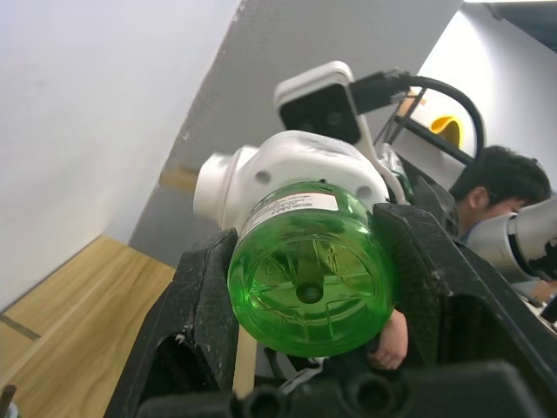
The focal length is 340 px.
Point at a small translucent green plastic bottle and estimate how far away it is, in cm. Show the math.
Pixel: (312, 282)
Endpoints: (232, 303), (379, 242)
Size in pixels = √((379 − 232)² + (303 − 242)²) = 159 px
True size ≈ 4.1 cm
Depth = focal length × true size / size in pixels = 340 × 4.1 / 159 = 8.8 cm
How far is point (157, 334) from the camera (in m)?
0.063
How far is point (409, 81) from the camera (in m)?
0.188
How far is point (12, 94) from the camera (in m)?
0.193
